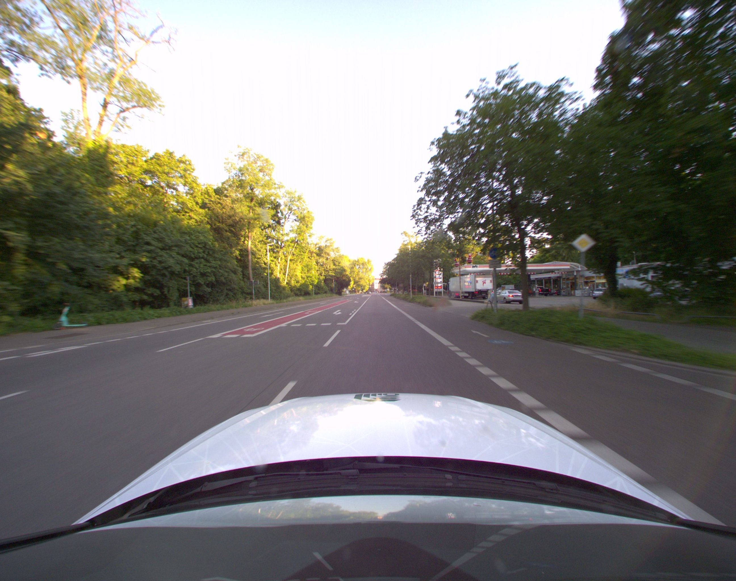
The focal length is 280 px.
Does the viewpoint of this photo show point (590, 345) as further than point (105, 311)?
No

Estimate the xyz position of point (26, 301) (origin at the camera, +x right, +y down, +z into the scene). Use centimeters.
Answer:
(-1542, 55, 1226)

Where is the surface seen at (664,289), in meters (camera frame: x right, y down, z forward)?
(16.21, 0.01, 15.33)

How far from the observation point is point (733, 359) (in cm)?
519

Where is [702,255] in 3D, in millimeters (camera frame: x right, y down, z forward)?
(17080, -1703, 14263)

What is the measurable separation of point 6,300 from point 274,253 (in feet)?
121

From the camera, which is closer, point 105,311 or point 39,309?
point 39,309

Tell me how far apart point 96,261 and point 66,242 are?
1941mm

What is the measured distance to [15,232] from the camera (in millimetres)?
10885

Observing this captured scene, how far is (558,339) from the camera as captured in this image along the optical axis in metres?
7.94

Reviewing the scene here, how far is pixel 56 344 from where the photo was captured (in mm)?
10212

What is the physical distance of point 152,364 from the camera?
614cm

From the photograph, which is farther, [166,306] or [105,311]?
[166,306]

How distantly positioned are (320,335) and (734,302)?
734 inches

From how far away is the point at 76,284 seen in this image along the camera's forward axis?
15668mm

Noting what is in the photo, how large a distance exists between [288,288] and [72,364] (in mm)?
44516

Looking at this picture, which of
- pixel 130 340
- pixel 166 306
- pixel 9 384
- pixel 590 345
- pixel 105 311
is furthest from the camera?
pixel 166 306

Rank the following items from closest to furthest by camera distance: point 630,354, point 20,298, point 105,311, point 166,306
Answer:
1. point 630,354
2. point 20,298
3. point 105,311
4. point 166,306

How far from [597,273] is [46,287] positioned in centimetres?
3042

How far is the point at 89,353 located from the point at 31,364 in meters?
1.28

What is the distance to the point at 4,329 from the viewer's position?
1130cm

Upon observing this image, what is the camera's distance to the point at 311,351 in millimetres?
7088

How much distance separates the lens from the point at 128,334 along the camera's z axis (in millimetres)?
12254
